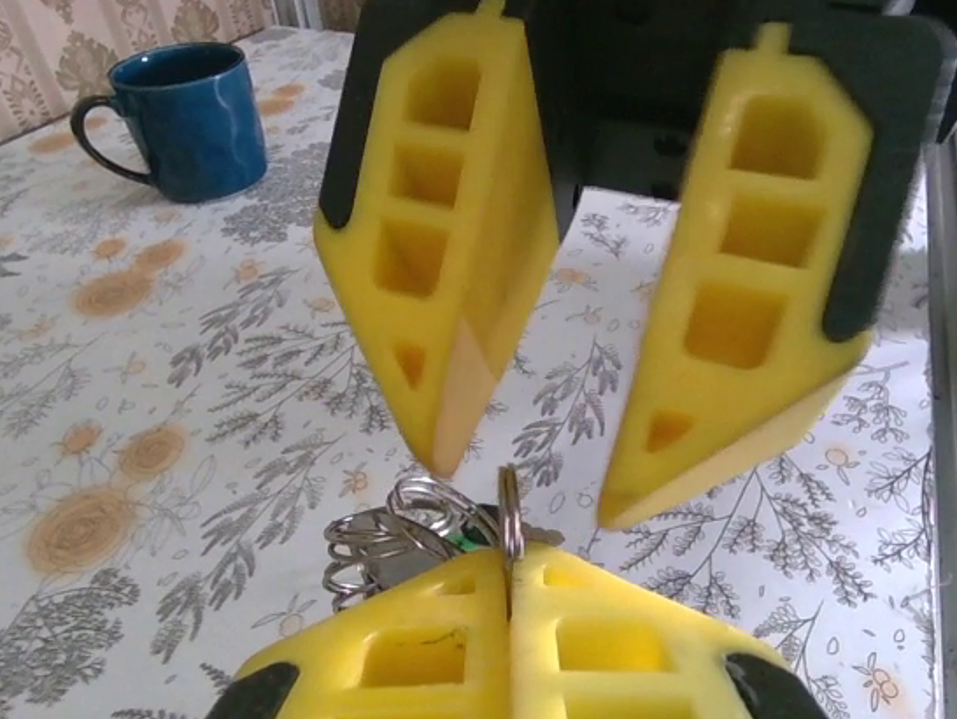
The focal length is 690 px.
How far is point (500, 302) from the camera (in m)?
0.112
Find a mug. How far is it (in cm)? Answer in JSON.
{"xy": [195, 118], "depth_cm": 43.9}
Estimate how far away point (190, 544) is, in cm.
26.7
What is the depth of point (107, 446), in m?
0.308
